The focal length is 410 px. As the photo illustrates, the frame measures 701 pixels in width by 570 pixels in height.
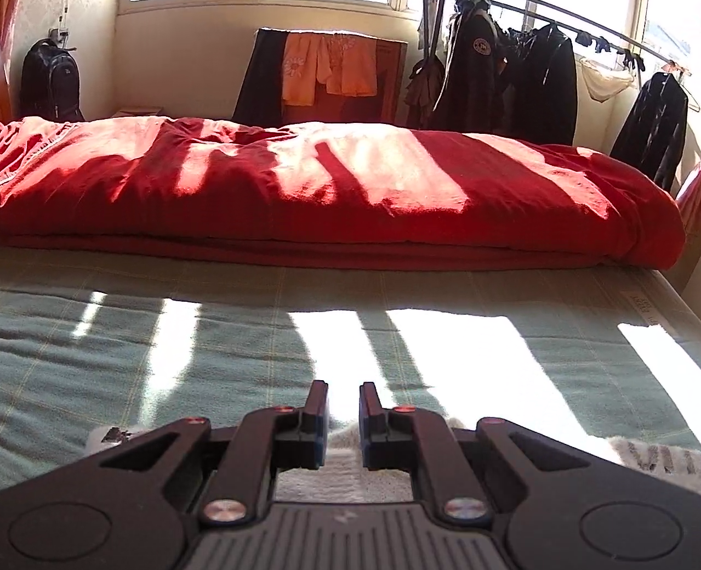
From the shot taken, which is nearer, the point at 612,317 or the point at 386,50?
the point at 612,317

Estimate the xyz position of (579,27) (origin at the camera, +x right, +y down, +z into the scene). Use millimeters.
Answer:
(1326, -1500, 1750)

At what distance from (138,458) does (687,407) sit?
70.7cm

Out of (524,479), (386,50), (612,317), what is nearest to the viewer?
(524,479)

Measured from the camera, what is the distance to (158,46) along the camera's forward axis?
1.801 meters

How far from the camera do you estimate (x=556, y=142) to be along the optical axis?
1819 millimetres

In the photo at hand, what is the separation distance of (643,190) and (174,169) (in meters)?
1.021

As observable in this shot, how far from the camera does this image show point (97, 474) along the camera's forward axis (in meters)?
0.059

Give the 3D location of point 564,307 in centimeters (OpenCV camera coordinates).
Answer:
(37.4, 3.7, 64.4)

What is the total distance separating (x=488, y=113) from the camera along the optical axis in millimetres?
1288

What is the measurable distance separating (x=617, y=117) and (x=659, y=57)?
0.612 metres

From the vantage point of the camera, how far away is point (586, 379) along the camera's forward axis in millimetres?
492

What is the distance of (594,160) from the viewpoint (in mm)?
912

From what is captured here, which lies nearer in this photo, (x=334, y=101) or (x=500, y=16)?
(x=334, y=101)

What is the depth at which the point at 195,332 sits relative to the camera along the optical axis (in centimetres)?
50.6

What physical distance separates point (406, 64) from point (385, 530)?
6.590 ft

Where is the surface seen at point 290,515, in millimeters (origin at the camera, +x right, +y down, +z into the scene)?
(-9, 37, 57)

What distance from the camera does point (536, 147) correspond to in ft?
3.215

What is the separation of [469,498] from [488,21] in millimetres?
1599

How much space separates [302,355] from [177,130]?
2.076 ft

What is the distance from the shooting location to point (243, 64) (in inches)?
75.04

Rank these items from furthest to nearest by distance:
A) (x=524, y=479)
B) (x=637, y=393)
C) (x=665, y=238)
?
(x=665, y=238), (x=637, y=393), (x=524, y=479)

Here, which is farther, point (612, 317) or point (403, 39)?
point (403, 39)
